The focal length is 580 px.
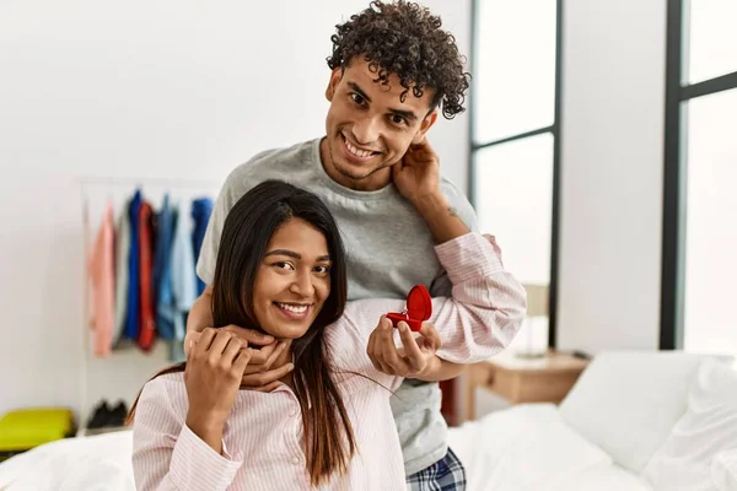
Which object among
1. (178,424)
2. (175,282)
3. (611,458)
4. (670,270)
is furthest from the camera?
(175,282)

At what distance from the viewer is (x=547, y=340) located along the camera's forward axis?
3242mm

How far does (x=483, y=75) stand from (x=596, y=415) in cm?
268

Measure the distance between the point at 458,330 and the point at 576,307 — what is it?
2.15 metres

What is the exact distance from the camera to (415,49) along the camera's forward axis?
0.93 metres

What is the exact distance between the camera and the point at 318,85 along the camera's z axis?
12.3 ft

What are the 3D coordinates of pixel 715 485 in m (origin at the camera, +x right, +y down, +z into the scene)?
(0.92, 0.64, 1.53)

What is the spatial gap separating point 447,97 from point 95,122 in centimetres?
284

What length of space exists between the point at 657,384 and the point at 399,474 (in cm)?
144

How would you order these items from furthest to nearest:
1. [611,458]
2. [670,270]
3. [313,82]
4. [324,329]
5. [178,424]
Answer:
1. [313,82]
2. [670,270]
3. [611,458]
4. [324,329]
5. [178,424]

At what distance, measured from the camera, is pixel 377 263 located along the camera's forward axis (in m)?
1.09

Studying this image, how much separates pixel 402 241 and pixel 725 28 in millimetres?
1900

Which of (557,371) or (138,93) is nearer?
(557,371)

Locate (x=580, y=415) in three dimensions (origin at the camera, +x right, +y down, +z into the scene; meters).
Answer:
(0.83, 0.66, 2.25)

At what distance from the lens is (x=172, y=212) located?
3107mm

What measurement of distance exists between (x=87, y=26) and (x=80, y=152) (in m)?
0.71

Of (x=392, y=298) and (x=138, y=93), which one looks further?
(x=138, y=93)

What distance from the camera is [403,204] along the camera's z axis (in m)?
1.11

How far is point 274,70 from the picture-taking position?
3.63 metres

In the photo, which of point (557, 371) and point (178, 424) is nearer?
point (178, 424)

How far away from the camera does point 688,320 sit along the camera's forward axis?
2367mm

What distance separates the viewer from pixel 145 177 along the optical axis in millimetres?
3355

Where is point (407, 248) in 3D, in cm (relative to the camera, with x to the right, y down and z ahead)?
(7, 1, 110)
